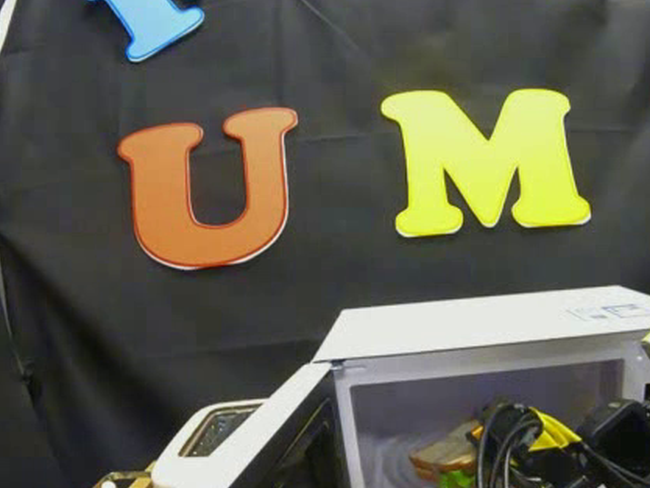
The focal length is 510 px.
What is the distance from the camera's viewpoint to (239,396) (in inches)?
29.29

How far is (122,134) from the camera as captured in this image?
78.8 cm

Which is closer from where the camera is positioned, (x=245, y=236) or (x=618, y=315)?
(x=618, y=315)

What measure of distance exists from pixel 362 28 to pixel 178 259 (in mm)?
541

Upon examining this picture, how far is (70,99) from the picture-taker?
785 mm

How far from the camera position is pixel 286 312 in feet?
2.50

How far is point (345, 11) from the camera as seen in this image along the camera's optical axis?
814 millimetres

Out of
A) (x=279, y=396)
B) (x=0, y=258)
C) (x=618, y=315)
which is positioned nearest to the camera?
(x=279, y=396)

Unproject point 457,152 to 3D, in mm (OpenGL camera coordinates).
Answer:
(210, 178, -791)

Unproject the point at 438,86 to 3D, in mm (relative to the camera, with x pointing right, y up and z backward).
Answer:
(181, 313, -803)

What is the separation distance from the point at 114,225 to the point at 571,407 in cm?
72.3

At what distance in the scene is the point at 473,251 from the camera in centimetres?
77.8

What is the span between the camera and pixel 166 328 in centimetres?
75.5

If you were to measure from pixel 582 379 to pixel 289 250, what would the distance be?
0.48 m

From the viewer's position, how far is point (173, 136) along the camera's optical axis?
2.591ft

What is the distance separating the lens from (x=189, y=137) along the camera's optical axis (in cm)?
79.1

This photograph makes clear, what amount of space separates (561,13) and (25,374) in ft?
3.96

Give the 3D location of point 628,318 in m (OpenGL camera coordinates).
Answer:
(0.279, -0.066, -0.393)

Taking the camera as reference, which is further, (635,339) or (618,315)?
(618,315)

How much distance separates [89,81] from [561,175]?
0.84m

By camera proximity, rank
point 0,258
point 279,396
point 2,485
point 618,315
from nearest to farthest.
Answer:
1. point 279,396
2. point 618,315
3. point 2,485
4. point 0,258

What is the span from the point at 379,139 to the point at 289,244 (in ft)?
0.79
